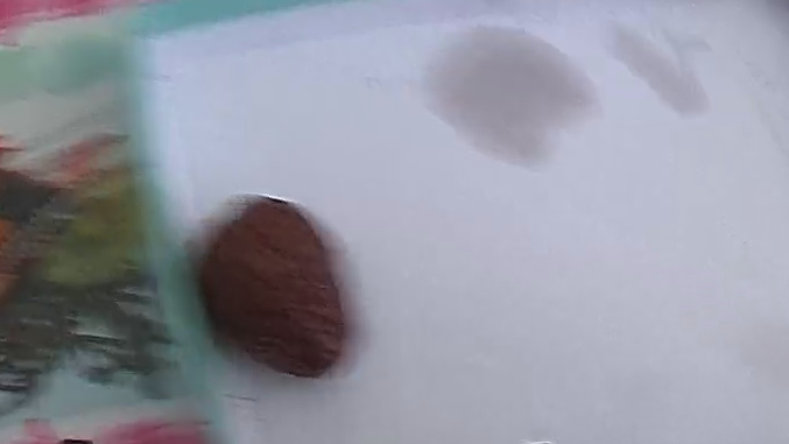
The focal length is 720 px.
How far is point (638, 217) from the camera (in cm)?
20.7
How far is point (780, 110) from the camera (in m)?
0.235
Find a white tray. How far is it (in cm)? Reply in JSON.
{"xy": [647, 301], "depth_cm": 19.8}
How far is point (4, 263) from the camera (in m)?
0.183
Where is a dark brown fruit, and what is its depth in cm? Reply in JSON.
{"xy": [265, 274], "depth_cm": 16.0}
